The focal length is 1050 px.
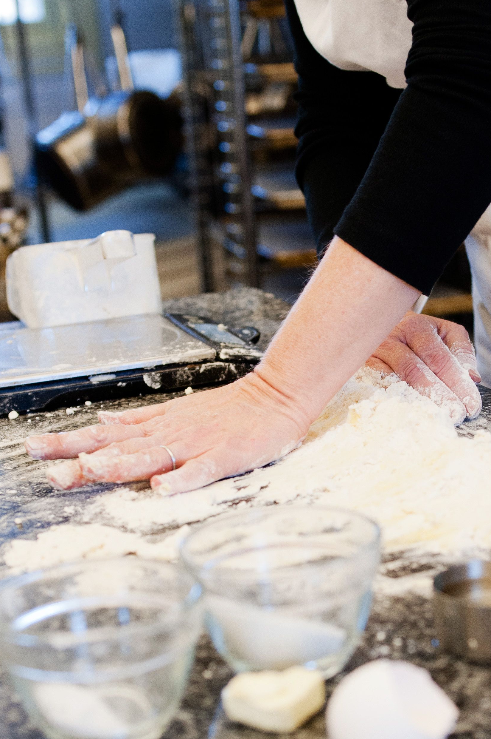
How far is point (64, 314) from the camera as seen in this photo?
1297 mm

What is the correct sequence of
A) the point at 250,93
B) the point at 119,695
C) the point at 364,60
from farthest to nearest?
the point at 250,93
the point at 364,60
the point at 119,695

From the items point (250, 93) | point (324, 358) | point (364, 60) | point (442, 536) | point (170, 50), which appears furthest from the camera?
point (170, 50)

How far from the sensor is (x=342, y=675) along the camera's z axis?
548 mm

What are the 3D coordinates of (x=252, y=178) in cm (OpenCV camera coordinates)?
(2, -50, 287)

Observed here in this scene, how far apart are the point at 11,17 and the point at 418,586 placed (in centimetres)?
444

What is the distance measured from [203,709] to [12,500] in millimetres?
390

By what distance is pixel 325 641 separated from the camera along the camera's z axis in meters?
0.53

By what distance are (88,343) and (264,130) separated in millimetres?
1646

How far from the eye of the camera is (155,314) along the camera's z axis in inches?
52.6

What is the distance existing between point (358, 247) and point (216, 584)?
366 mm

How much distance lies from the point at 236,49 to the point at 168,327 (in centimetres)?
167

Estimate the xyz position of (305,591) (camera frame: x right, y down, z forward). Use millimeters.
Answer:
(31, 116, 543)

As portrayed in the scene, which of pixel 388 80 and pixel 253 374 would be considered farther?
pixel 388 80

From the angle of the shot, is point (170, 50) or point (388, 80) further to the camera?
point (170, 50)

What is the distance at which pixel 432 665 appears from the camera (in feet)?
1.80

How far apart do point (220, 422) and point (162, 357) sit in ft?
0.85

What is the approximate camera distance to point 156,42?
4748 mm

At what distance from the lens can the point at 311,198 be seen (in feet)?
4.25

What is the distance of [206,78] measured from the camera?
129 inches

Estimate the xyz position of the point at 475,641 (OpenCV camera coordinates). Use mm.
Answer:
(121, 143, 539)

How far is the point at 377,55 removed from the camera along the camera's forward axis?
112 centimetres

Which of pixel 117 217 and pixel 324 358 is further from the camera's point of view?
pixel 117 217
